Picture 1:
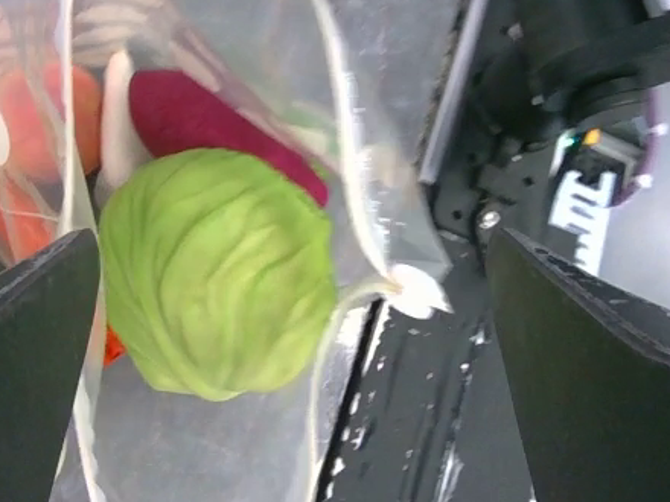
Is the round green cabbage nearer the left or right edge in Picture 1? Left
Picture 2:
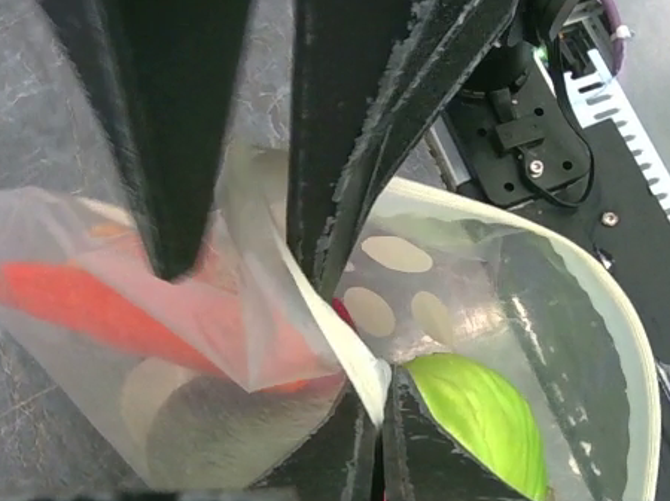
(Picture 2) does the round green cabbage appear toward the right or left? Right
